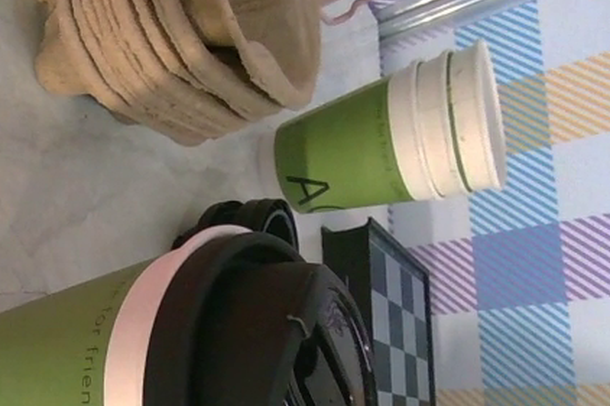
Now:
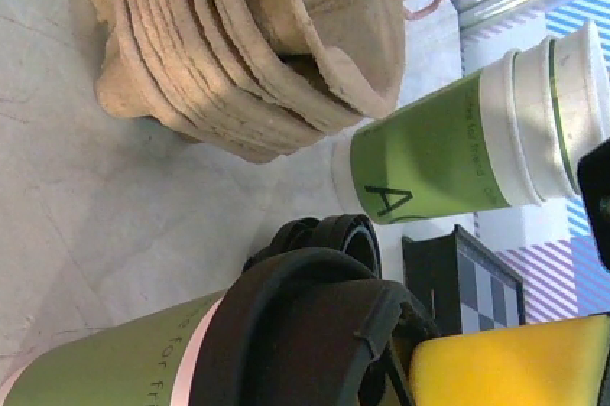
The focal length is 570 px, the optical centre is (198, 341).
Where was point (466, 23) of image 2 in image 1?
[385, 33]
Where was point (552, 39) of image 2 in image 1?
[450, 52]
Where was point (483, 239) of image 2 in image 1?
[396, 234]
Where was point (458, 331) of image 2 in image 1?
[370, 315]
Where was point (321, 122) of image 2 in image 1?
[244, 109]
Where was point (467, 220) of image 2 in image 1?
[381, 215]
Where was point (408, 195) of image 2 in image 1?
[325, 186]
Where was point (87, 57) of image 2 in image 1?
[27, 34]
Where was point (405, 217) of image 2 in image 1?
[323, 207]
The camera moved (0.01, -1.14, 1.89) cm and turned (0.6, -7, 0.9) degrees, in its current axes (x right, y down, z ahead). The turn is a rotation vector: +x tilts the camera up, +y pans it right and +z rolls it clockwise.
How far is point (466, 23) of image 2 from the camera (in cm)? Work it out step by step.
Same point in image 1: (385, 33)
Lens distortion: small
Without the rotation = (385, 33) rotated by (-0.6, 7, -0.9) degrees = (459, 22)
Parallax in x = 459 − 466 = -7 px, too small to triangulate
Depth by eye ≈ 66.7 cm
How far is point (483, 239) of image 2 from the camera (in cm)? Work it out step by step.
Same point in image 1: (396, 234)
Lens distortion: small
Without the rotation = (396, 234) rotated by (-0.6, 7, -0.9) degrees = (476, 231)
Parallax in y = 231 − 239 = -8 px, too small to triangulate
Depth by eye ≈ 65.5 cm
